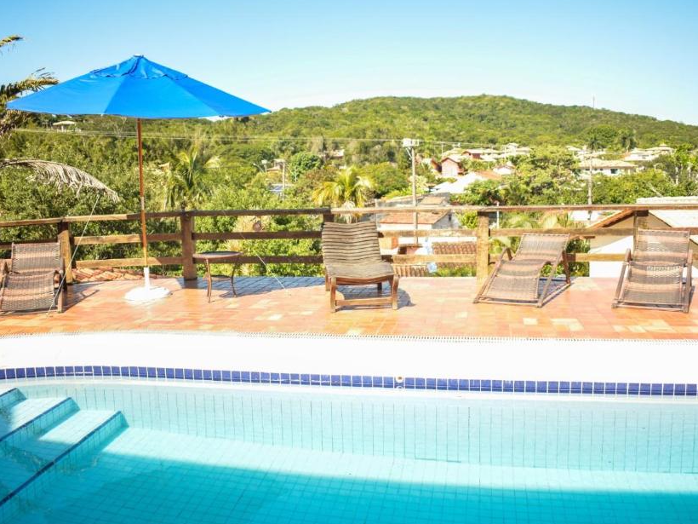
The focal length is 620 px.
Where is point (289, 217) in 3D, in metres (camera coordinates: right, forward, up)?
(-2.74, 28.85, 2.06)

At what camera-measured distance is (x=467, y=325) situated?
5.48 meters

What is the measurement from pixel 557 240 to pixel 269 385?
3.50m

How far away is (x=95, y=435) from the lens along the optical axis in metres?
4.48

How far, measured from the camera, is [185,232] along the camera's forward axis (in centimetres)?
760

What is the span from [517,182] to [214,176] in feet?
96.0

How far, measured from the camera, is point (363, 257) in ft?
21.5

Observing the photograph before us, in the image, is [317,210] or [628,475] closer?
[628,475]

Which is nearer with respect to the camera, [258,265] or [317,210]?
[317,210]

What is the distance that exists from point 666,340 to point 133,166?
25943 mm

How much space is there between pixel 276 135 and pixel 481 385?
6683cm

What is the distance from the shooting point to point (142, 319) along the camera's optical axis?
19.8 feet

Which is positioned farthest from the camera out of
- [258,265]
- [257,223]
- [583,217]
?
[583,217]

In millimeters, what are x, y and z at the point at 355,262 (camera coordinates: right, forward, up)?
(69, 6528, 1)

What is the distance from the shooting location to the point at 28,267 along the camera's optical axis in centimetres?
671

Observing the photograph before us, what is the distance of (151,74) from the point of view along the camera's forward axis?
6109 mm

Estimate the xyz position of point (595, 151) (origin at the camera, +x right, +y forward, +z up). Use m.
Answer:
(29.99, 74.36, 13.46)

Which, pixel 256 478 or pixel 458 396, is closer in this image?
pixel 256 478

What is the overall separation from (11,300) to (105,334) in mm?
1620

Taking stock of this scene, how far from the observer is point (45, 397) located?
206 inches

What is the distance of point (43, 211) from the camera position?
52.4ft

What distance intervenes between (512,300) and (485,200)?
5201cm

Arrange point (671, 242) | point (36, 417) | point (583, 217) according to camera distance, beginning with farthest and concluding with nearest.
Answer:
point (583, 217) → point (671, 242) → point (36, 417)
